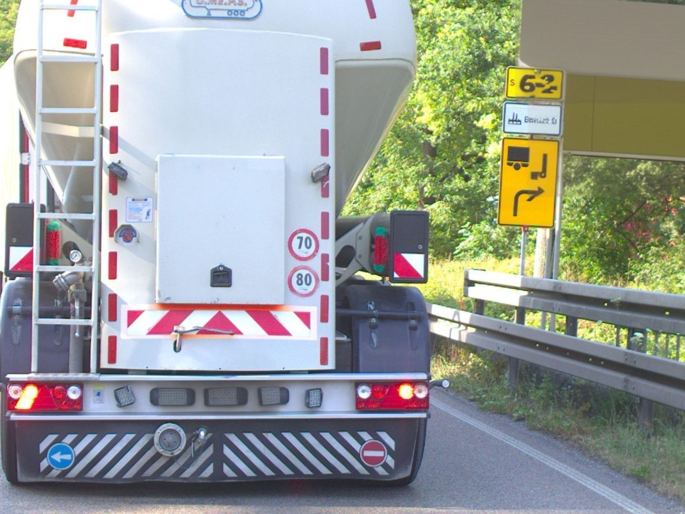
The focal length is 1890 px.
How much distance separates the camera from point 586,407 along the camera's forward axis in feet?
49.1

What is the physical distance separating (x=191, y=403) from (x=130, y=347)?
0.47 meters

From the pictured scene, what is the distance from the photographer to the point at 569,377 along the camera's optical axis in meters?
16.8

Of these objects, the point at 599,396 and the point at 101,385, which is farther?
the point at 599,396

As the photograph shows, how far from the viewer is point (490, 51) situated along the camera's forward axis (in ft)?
90.9

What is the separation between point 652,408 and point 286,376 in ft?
10.1

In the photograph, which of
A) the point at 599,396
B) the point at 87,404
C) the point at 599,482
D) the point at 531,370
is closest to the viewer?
the point at 87,404

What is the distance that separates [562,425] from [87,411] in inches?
205

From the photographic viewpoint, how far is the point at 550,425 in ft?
49.0

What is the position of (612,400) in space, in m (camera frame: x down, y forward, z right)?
(1.14, 15.06, 2.15)

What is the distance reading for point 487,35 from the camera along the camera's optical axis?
3103 cm

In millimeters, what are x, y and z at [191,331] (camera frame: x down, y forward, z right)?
(422, 10720, -854)

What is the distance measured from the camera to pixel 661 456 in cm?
1254

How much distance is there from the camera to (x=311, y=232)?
35.8ft

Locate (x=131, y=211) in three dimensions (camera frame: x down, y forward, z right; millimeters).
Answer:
(-260, 10870, -1210)

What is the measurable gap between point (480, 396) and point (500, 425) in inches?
102

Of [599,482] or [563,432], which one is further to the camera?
[563,432]

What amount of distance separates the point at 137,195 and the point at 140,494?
1.71 meters

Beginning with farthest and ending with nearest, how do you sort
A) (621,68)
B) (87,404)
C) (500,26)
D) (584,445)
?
(500,26) > (621,68) > (584,445) > (87,404)

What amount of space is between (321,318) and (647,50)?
38.1 ft

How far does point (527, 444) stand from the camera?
1396cm

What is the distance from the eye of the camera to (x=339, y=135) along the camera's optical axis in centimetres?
1099

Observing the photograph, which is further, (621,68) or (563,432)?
(621,68)
